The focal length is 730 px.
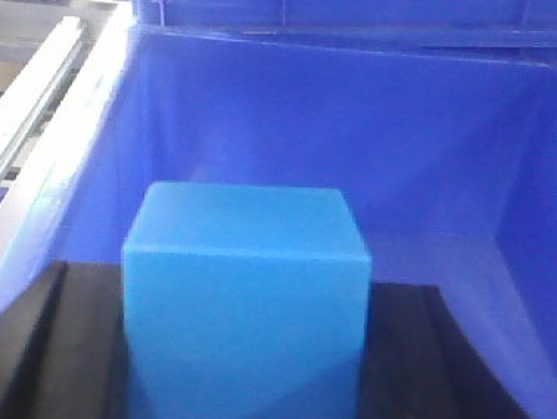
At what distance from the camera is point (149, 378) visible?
0.345ft

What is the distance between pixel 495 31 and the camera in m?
0.59

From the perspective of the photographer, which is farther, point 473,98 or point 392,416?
point 473,98

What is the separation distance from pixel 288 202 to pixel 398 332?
0.092 feet

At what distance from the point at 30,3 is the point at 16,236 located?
2.629 ft

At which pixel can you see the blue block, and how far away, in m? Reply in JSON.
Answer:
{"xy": [248, 319], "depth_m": 0.102}

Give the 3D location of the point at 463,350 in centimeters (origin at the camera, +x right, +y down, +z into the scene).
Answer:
(2.5, 1.9, 10.1)

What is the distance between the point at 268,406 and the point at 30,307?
0.122 ft

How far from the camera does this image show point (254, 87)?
582 mm

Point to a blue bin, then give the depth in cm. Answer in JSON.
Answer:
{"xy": [479, 188], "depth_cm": 62.9}

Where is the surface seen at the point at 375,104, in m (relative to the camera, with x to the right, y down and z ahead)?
(0.078, -0.086, 0.591)

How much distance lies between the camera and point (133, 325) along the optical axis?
0.10m

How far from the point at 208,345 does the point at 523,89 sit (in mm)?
534

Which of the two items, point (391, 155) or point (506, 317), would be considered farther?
point (391, 155)

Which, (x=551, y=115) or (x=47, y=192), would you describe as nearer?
(x=47, y=192)

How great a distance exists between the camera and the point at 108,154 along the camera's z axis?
1.436 feet

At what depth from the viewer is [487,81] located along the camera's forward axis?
0.58 meters

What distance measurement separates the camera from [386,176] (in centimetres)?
62.4

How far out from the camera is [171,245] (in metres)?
0.10
